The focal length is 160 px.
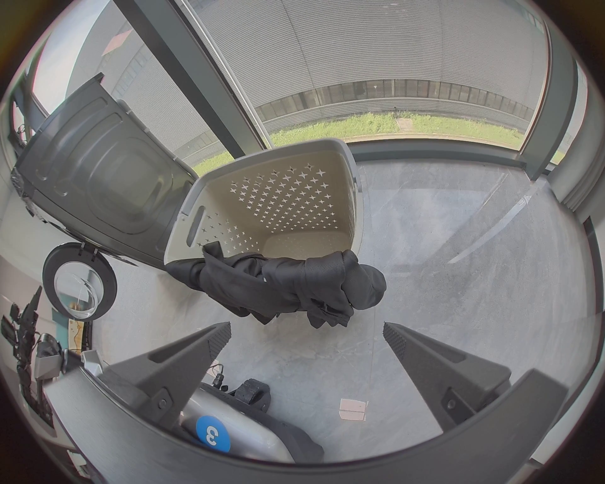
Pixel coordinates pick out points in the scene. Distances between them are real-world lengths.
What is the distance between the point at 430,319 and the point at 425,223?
0.320 meters

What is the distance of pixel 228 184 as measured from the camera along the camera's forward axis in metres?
0.398

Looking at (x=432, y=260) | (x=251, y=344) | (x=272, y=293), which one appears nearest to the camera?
(x=272, y=293)

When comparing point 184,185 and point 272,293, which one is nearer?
point 272,293

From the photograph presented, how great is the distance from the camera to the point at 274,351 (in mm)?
476

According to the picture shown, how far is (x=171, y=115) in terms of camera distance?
0.547 metres

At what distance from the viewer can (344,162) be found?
27.1cm

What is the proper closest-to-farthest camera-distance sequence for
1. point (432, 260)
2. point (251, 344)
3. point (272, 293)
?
point (272, 293) → point (432, 260) → point (251, 344)

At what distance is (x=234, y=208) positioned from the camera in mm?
469

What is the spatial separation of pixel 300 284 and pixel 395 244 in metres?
0.452

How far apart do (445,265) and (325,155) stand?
495 millimetres

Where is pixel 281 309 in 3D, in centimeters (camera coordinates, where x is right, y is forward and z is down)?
(-3.5, 26.0, 11.3)

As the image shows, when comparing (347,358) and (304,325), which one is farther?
(304,325)

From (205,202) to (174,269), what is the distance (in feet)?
0.681

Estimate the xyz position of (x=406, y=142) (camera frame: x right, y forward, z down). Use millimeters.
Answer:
(474, 603, -452)

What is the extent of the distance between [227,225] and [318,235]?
1.013ft

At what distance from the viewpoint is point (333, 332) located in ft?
1.486

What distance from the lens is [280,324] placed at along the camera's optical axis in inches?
20.06

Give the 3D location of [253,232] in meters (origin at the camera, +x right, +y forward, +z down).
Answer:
(-0.174, 0.574, -0.032)

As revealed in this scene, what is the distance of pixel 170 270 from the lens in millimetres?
255

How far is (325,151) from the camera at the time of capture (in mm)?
289

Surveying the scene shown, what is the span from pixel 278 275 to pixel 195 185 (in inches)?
13.58
